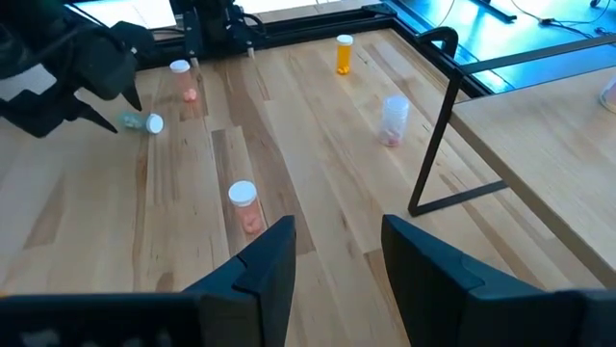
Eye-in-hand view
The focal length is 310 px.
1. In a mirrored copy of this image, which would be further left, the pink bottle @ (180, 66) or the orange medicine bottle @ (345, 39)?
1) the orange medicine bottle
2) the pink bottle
1
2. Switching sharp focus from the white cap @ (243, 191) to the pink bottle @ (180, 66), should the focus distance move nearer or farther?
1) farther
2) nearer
1
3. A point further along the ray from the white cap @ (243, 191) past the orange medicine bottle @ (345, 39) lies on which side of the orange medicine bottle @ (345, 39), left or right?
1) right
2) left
1
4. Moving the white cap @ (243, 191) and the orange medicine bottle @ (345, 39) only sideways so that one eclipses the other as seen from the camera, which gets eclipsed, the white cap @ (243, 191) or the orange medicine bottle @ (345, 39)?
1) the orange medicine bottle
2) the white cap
1
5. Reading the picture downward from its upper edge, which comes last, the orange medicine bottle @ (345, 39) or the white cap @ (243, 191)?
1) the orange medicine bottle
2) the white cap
2
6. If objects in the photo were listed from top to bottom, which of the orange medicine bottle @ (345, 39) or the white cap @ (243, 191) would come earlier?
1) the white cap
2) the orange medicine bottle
2
